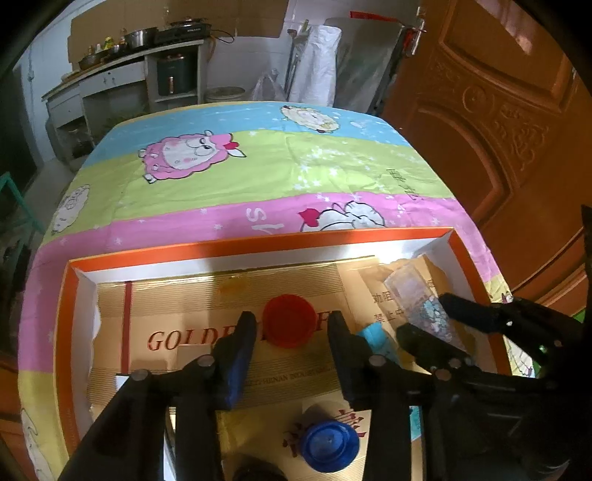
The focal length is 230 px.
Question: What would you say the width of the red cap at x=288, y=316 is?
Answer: ~30 millimeters

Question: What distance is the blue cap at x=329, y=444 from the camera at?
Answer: ~87 millimeters

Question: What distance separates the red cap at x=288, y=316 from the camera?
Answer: ~125 millimeters

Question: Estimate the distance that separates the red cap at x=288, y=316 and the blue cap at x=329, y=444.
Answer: ~77 millimeters

